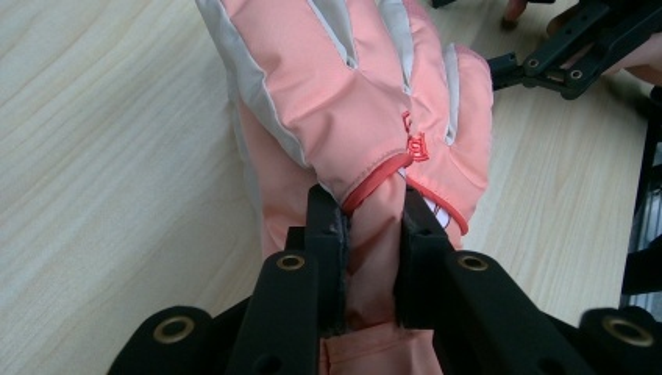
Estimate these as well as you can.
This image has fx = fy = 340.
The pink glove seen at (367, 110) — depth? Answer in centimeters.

9.0

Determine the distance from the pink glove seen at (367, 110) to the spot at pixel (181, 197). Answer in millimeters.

113

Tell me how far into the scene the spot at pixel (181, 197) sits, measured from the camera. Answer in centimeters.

16.4

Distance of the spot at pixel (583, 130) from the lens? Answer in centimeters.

26.0

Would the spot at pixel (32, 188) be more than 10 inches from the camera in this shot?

No.

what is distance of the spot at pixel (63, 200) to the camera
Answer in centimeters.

15.0

